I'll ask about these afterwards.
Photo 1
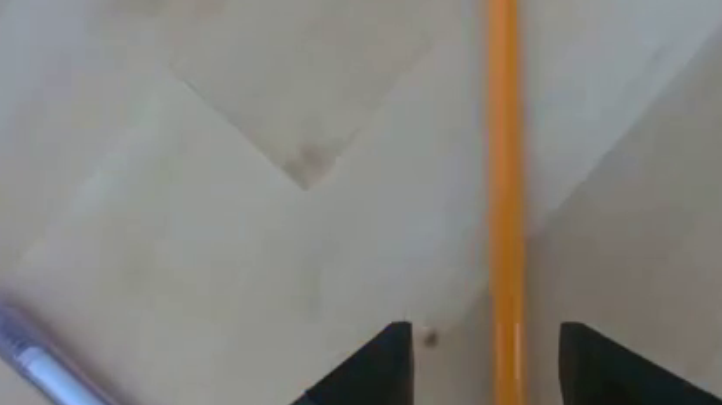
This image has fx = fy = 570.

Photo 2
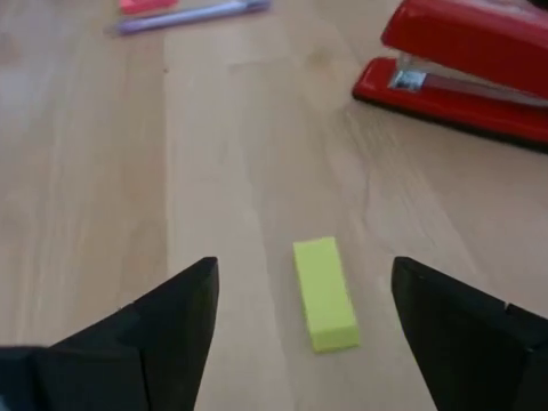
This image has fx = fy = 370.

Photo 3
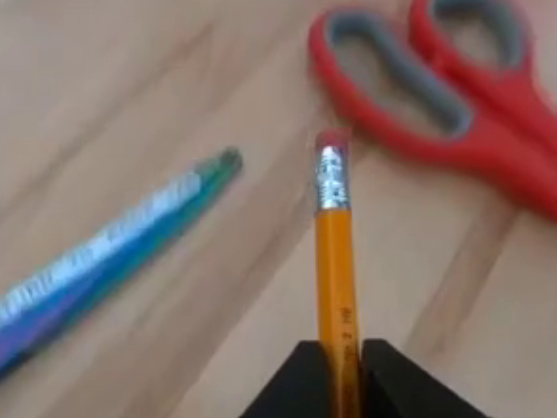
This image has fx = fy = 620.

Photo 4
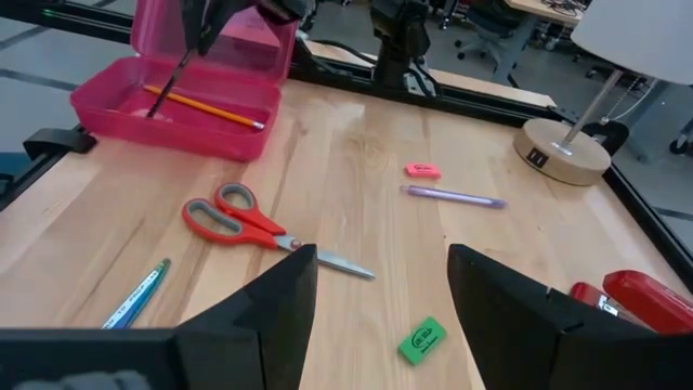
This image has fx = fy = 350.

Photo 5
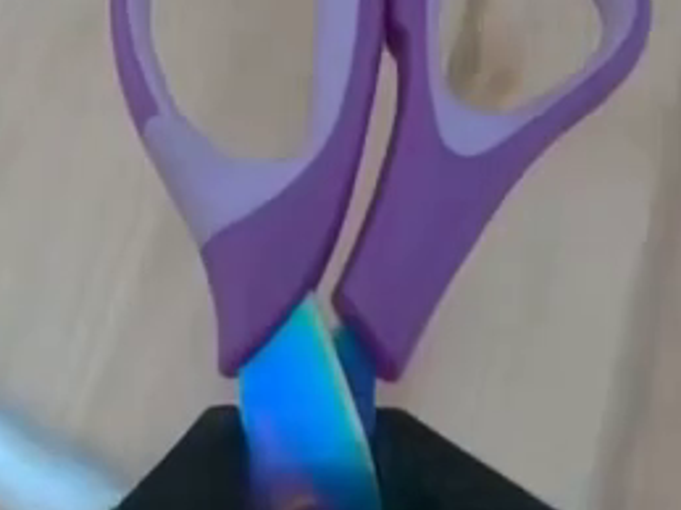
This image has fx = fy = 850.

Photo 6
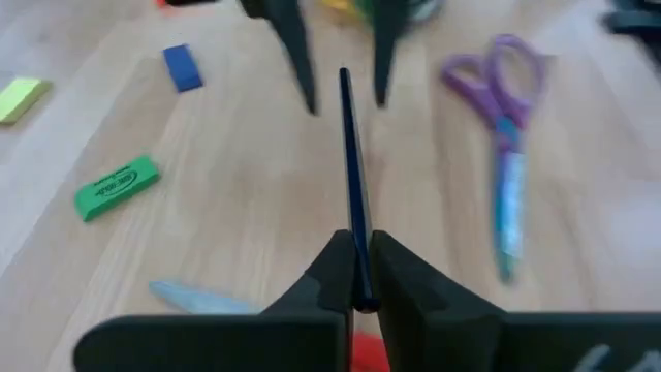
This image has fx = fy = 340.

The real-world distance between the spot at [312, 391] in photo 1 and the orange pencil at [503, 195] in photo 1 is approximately 0.064 m.
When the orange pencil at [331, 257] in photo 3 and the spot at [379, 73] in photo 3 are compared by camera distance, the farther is the spot at [379, 73] in photo 3.
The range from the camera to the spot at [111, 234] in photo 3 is 0.161 m.
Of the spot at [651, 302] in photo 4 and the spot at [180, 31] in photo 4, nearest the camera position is the spot at [651, 302] in photo 4.
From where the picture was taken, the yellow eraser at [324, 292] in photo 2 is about 0.157 m away.
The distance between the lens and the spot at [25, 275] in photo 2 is 0.175 m.
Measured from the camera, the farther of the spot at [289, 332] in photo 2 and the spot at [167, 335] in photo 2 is the spot at [289, 332] in photo 2.
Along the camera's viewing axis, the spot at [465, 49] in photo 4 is 3.451 m out.
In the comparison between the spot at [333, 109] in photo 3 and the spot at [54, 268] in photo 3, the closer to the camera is the spot at [54, 268] in photo 3.
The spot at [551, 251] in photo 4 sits 0.409 m from the camera.
